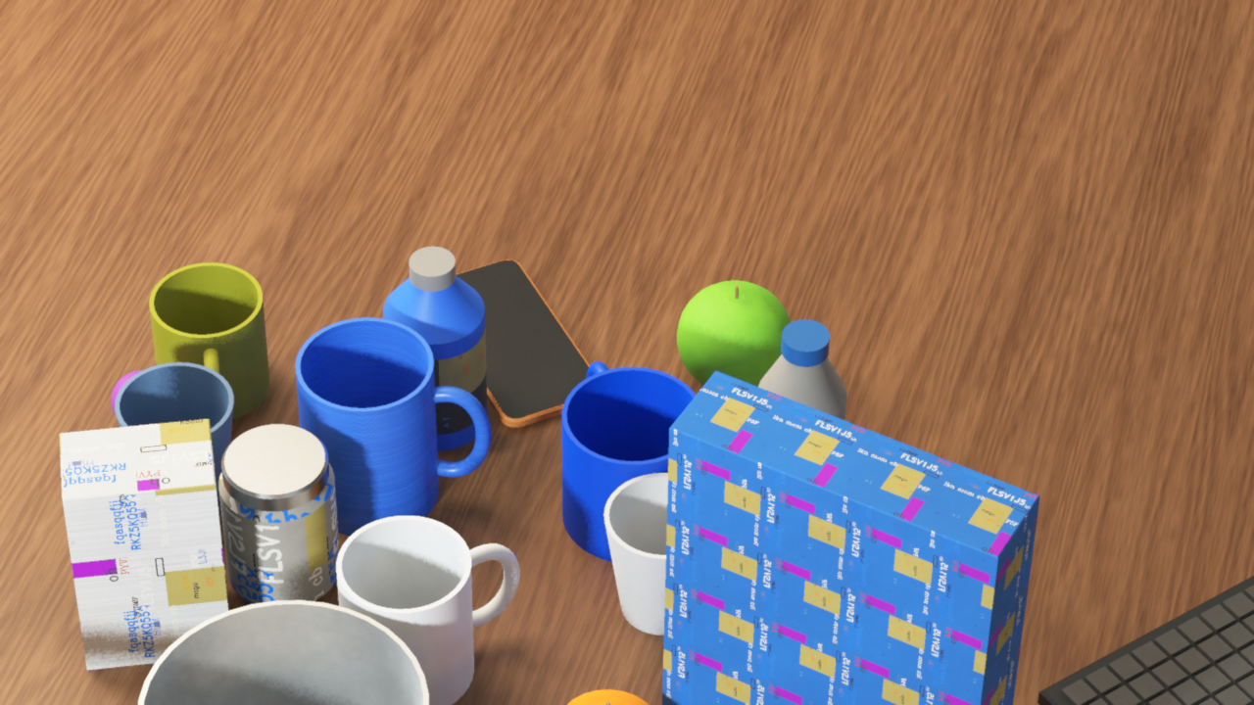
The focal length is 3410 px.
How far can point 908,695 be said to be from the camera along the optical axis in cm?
194.2

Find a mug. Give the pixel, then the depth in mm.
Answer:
(384,439), 2166 mm

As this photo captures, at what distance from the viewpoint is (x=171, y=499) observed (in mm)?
2047

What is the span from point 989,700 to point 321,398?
0.53 metres

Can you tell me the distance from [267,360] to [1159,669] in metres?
0.64

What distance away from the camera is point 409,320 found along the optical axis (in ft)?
7.29

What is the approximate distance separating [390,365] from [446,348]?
40 mm

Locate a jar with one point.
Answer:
(279, 515)

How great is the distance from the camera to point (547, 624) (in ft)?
7.12

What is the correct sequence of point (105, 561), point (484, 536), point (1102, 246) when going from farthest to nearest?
1. point (1102, 246)
2. point (484, 536)
3. point (105, 561)

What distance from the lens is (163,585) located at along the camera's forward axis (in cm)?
209.5

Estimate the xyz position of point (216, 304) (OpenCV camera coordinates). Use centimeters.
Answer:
(-28.1, -3.3, 232.7)

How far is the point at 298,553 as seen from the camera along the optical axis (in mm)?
2139

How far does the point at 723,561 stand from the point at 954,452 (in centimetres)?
37.8

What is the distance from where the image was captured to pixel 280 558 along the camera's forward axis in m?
2.14

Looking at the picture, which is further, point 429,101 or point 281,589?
point 429,101

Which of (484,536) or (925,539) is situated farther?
(484,536)

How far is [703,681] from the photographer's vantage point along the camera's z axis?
2029 millimetres

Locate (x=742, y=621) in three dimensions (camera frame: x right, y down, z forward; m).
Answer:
(0.067, 0.156, 1.977)
